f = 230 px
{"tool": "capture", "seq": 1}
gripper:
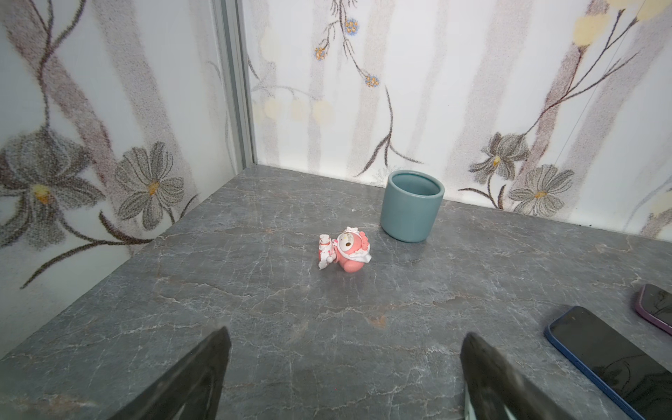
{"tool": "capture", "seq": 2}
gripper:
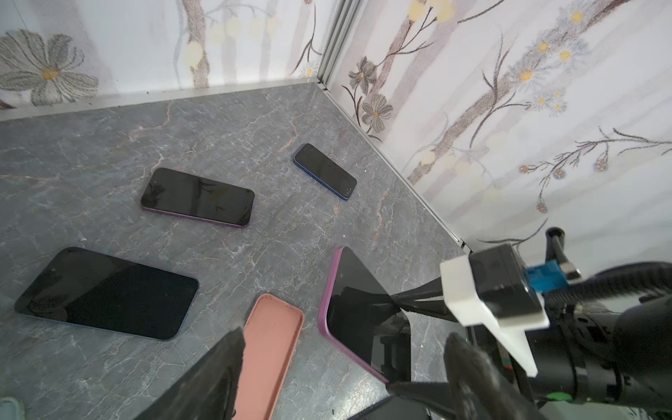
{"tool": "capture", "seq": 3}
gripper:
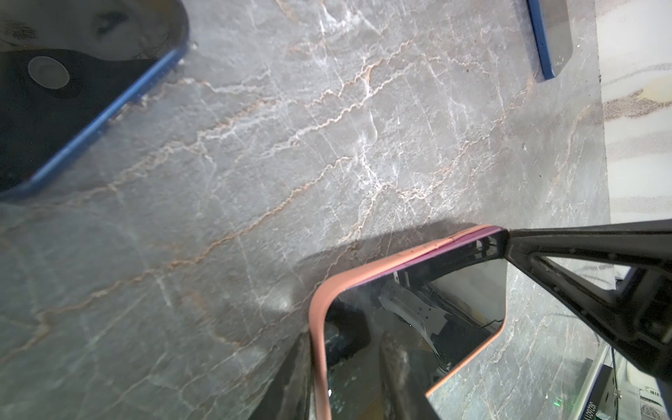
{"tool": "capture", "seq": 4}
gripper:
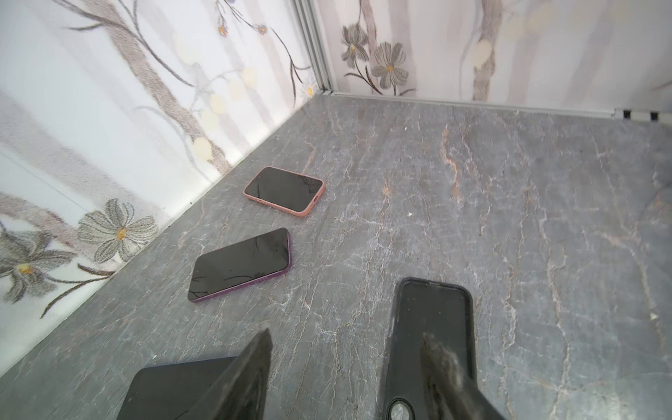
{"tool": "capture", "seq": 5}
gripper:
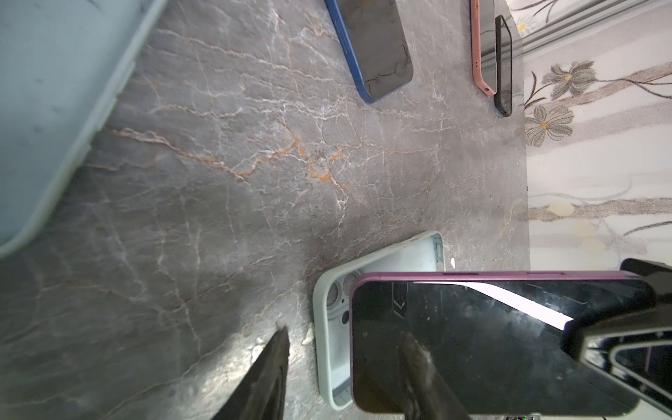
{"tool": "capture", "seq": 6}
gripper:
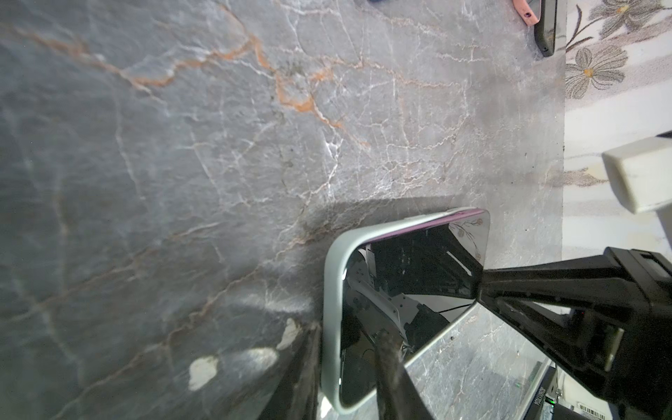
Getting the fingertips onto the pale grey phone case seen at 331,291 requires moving 0.004 meters left, 0.018 meters up and 0.009 meters forward.
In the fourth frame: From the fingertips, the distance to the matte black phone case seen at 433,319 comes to 0.185 meters.
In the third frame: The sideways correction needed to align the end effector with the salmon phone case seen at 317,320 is 0.009 meters left.
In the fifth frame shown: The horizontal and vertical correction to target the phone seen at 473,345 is 0.063 meters right and 0.019 meters down.
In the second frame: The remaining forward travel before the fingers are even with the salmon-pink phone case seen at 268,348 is 0.141 meters.
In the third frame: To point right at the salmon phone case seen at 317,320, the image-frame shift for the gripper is up.
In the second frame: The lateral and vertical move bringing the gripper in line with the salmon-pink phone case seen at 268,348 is 0.098 meters left and 0.212 meters down.
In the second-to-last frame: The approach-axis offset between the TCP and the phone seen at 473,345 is 0.011 meters.
